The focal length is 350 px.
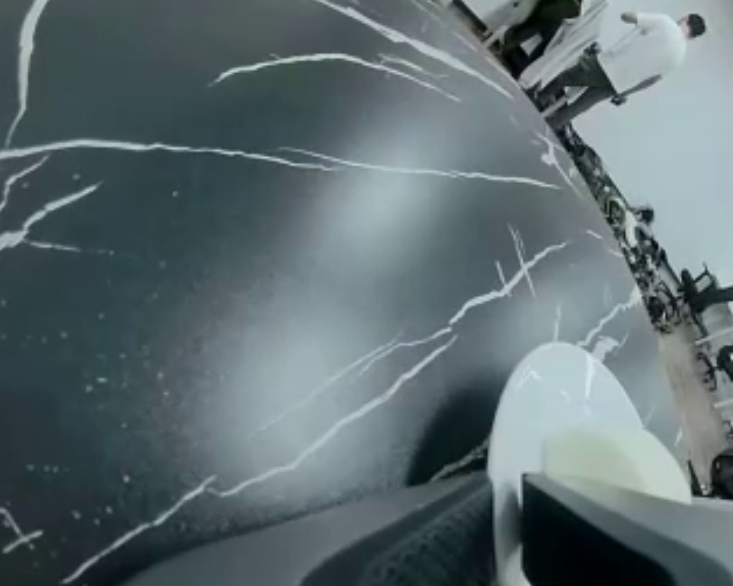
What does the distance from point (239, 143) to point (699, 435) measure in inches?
169.05

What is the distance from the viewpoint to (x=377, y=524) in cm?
7.6

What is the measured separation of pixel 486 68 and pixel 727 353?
227.48 inches

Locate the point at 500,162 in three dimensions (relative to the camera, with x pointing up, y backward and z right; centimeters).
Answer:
(11.2, -27.0, 10.5)

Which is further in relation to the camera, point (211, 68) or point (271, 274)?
point (211, 68)

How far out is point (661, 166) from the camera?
10.945 feet

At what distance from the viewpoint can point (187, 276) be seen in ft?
0.356

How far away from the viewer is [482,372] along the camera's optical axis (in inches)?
6.03

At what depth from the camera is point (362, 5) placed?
9.87 inches

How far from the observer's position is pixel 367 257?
149 millimetres

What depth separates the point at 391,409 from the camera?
123 mm

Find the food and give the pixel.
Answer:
[615, 468]

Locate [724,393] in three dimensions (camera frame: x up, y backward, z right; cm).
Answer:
(-151.7, -320.1, 504.2)

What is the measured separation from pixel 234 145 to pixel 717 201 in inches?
228.06

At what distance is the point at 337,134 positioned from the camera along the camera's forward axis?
6.72 inches

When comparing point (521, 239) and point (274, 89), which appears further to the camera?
point (521, 239)

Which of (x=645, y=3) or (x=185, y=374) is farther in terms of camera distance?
(x=645, y=3)

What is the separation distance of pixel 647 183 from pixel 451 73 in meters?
5.002
